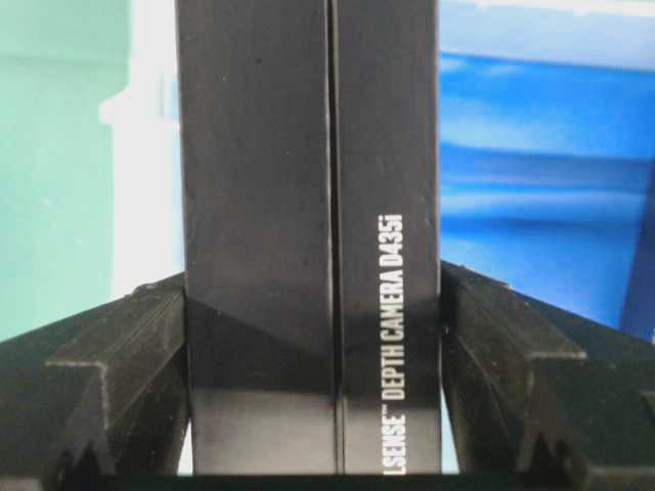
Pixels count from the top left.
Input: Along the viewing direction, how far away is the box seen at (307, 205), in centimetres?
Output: Roughly 12.1 cm.
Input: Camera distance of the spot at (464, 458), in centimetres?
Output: Roughly 12.6 cm.
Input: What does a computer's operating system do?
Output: It manages the computer's hardware and lets other programs run on it.
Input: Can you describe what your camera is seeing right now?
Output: A black box with white lettering reading 'DEPTH CAMERA D435i' is held up close between two dark gripper fingers, with blurry green, white and blue areas behind it.
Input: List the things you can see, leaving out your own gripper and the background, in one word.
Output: Box
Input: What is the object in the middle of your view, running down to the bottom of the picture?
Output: A black RealSense depth camera box
